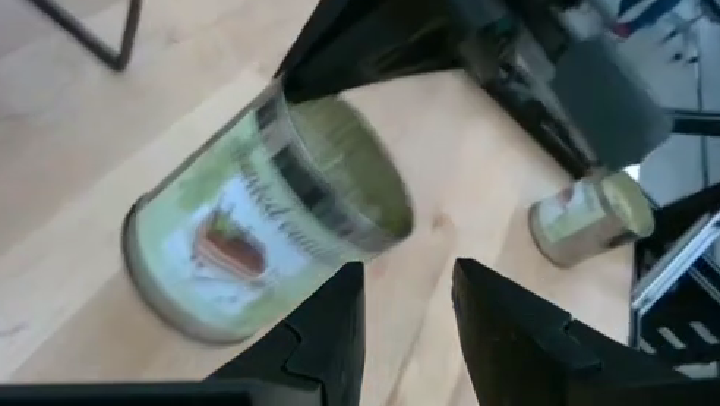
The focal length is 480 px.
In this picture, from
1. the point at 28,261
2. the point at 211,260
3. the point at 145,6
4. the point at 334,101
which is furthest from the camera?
the point at 145,6

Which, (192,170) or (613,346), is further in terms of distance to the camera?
(192,170)

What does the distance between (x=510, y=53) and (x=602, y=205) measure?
1.102 ft

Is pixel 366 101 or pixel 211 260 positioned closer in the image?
pixel 211 260

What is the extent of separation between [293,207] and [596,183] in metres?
0.387

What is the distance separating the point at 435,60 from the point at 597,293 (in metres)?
0.432

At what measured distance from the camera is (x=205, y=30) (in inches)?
15.00

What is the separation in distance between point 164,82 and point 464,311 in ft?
1.020

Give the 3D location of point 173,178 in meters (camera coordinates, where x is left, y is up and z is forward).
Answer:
(0.069, 0.009, 0.176)

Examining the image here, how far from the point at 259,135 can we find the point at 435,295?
27.1cm

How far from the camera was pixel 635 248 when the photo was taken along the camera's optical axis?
604 mm

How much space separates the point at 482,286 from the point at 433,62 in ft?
0.383

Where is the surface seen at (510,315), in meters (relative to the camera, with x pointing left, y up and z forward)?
(-0.024, -0.018, 0.076)

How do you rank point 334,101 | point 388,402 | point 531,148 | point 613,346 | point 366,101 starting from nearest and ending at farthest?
point 613,346 < point 334,101 < point 388,402 < point 366,101 < point 531,148

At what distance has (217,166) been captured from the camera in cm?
16.1

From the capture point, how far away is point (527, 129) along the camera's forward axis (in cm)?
58.3

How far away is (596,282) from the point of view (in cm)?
52.2

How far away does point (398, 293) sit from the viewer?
36.9cm

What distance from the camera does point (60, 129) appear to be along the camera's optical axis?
0.287 metres

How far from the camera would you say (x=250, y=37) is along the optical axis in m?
0.404

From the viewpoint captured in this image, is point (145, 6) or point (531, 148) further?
point (531, 148)

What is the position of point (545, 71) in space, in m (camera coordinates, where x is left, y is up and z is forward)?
(-0.054, 0.039, 0.137)

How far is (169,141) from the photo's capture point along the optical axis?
32.2 cm
